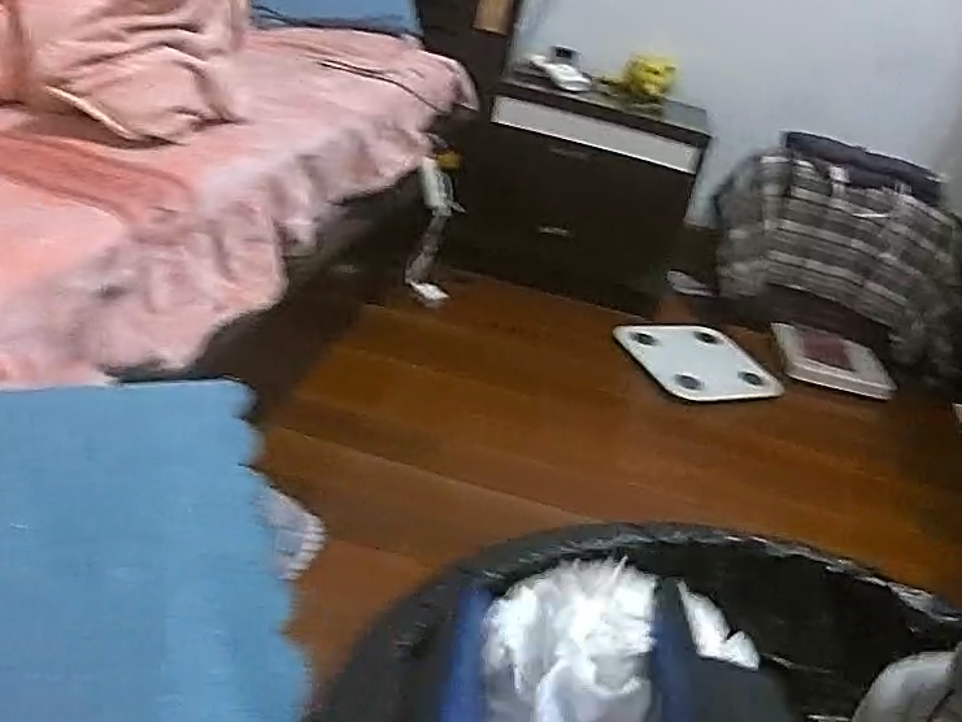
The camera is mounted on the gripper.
1. What's the actual width across the dark nightstand? Answer in a sentence.
I'd estimate 0.52 m.
2. Compute the norm of the vector from the plaid bag at [802, 226] to the dark nightstand at [571, 191]. Tell me briefly.
Close to 0.56 m.
